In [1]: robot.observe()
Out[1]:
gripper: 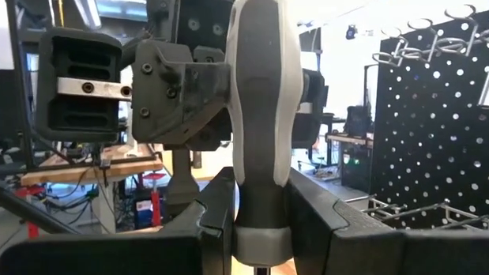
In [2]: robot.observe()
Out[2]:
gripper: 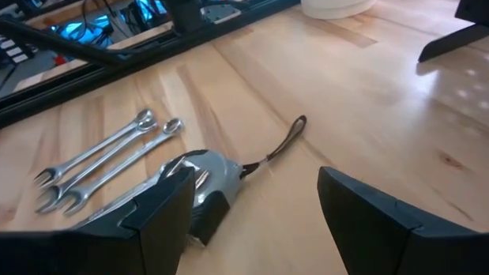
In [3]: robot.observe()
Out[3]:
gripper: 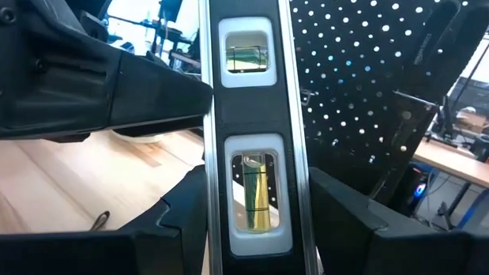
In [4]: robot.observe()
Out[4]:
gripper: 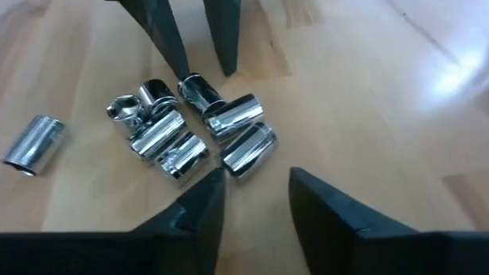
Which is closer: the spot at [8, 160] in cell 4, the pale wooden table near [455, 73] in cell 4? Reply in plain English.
Of the spot at [8, 160] in cell 4 and the pale wooden table near [455, 73] in cell 4, the shallower in depth is the spot at [8, 160] in cell 4.
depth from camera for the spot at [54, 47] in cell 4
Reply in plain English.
The spot at [54, 47] in cell 4 appears at a camera distance of 18.1 cm.
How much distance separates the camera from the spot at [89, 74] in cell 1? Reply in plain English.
Looking through the camera, the spot at [89, 74] in cell 1 is about 14.8 cm away.
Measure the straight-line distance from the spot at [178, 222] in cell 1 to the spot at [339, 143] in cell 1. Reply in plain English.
The actual distance between the spot at [178, 222] in cell 1 and the spot at [339, 143] in cell 1 is close to 378.3 cm.
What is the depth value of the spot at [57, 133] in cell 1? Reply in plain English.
The spot at [57, 133] in cell 1 is at a depth of 13.5 cm.
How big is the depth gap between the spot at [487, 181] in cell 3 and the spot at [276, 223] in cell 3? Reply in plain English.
The extra depth of the spot at [487, 181] in cell 3 over the spot at [276, 223] in cell 3 is 128.0 cm.
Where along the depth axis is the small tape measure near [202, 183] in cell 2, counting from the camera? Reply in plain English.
The distance from the camera to the small tape measure near [202, 183] in cell 2 comes out to 18.6 cm.
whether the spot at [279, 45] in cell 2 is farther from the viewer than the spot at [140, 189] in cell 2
Yes
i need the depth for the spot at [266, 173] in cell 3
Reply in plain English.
The estimated depth of the spot at [266, 173] in cell 3 from the camera is 9.6 cm.
